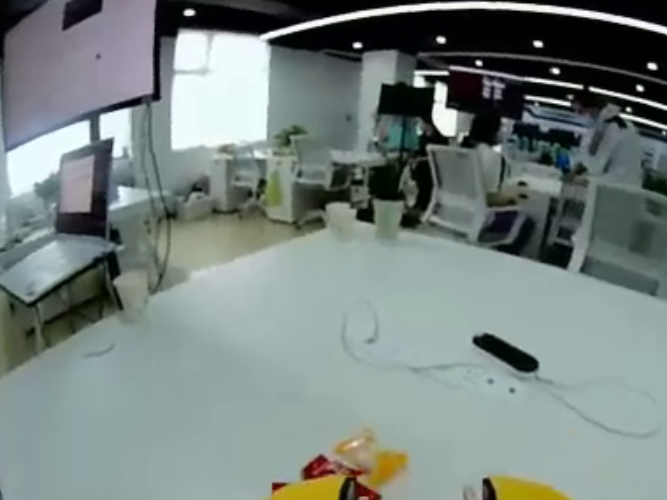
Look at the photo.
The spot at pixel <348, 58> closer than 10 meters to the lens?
yes
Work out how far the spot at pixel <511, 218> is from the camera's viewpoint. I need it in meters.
2.07 meters from the camera.
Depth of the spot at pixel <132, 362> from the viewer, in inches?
Roughly 21 inches.
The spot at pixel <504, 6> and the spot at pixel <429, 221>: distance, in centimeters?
About 269 centimeters.
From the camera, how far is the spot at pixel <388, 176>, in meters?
About 4.09 meters from the camera.
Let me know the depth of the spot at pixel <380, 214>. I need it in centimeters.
100 centimeters.
